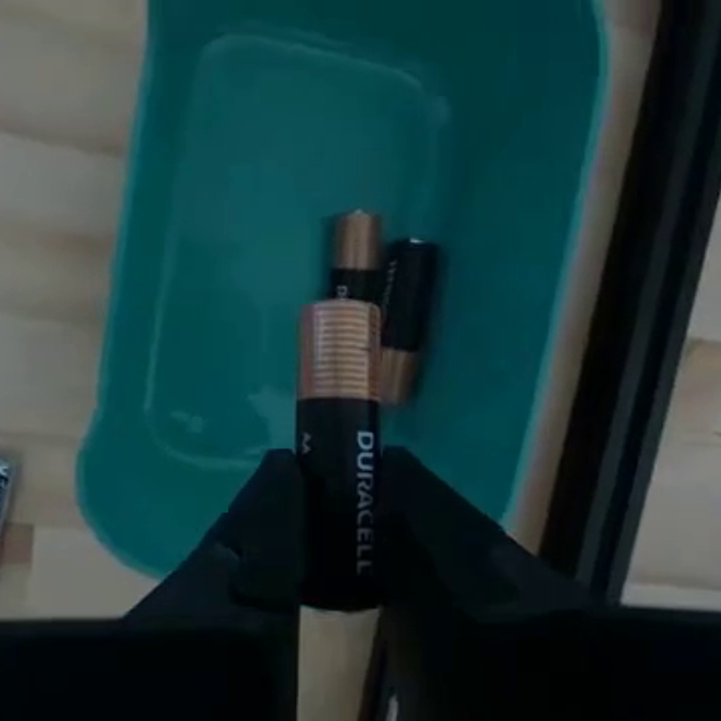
### If this image loads line by line from the top down, which of the copper-topped dark cylindrical battery at [355, 233] or the black-and-copper Duracell battery at [337, 403] appears on screen first?
[a] the copper-topped dark cylindrical battery [b] the black-and-copper Duracell battery
[a]

### If a depth cutoff kept only the closer of the copper-topped dark cylindrical battery at [355, 233] and the black-and-copper Duracell battery at [337, 403], would the copper-topped dark cylindrical battery at [355, 233] be kept?
[a] yes [b] no
[b]

